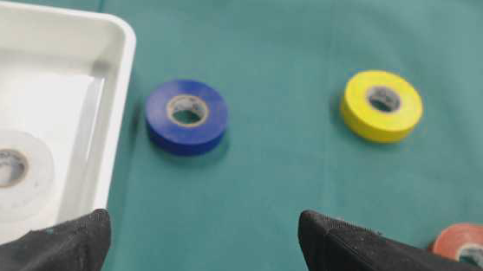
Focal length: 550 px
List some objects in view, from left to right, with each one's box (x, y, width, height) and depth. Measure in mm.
blue tape roll: [146, 80, 82, 76]; 473 mm
yellow tape roll: [340, 71, 83, 72]; 540 mm
red tape roll: [431, 223, 52, 44]; 454 mm

